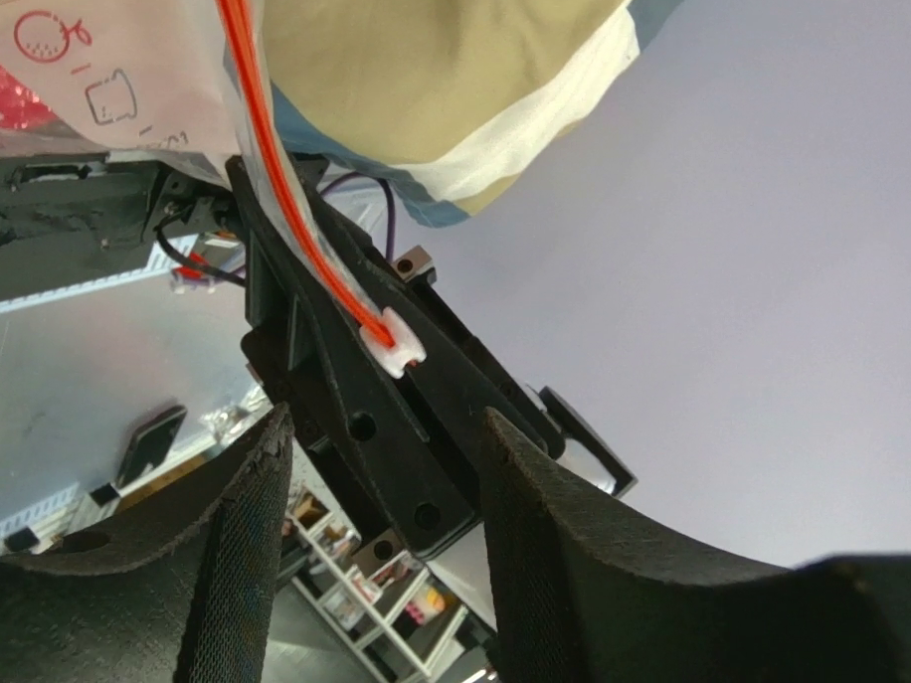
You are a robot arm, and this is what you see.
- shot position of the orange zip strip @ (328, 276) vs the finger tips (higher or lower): Higher.
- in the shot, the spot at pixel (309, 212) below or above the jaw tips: Above.
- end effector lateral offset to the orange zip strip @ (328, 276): Left: 1.5 cm.
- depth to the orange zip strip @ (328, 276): 16.6 cm.
